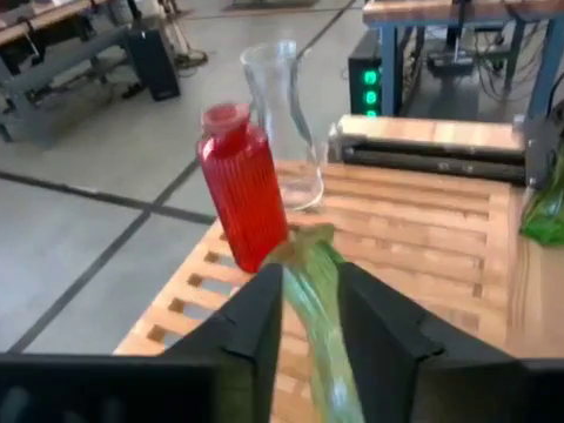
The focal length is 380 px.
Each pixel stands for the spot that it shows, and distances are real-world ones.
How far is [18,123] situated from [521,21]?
3593 mm

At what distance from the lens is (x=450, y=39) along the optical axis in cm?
252.4

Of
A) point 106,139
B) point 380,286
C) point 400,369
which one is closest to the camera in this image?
point 400,369

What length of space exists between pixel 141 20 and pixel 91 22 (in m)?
0.586

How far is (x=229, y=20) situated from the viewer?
4.830 metres

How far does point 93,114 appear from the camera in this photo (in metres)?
3.335

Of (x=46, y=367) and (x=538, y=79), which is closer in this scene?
(x=46, y=367)

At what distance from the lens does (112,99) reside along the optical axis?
356.1cm

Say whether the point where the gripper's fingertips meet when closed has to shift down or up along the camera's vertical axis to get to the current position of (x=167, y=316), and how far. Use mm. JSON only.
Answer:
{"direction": "down", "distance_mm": 62}

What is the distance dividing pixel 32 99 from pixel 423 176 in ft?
13.004

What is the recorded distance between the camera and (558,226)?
1.596 ft

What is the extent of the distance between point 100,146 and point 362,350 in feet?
10.355

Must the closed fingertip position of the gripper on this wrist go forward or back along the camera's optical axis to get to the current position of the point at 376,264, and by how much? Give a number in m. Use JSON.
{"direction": "forward", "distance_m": 0.192}

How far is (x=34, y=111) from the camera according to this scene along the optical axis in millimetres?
3038

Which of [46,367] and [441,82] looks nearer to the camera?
[46,367]

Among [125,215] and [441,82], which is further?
[441,82]

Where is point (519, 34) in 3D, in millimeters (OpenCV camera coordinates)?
(1423, -1057, 2269)

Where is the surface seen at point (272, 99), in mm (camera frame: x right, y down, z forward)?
(-8, -94, 321)

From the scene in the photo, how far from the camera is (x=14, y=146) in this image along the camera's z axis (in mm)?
3131

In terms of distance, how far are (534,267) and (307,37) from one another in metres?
3.896

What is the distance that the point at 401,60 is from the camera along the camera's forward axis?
1915 millimetres

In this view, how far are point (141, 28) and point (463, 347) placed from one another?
3520 mm

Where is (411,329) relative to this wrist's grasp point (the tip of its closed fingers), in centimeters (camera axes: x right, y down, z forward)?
(1.3, 0.1, -4.3)

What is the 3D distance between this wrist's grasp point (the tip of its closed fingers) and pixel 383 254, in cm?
21.1

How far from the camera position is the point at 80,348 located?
1.516 meters

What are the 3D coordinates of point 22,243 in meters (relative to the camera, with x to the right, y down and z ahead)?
(-1.462, 0.183, 2.116)

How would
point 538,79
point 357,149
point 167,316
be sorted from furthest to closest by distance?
point 538,79 > point 357,149 > point 167,316
